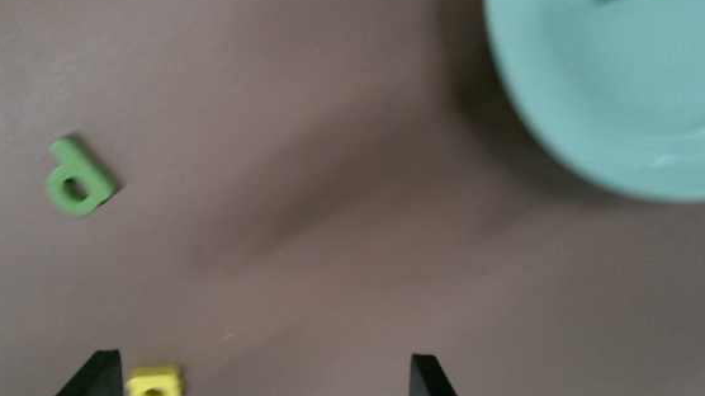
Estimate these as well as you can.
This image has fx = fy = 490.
I'd like the distance from the camera to the blue plate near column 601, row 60.
20.8 cm.
With depth held fixed, what translation aligns the gripper with the blue plate?
Right by 14.0 cm, up by 10.8 cm.
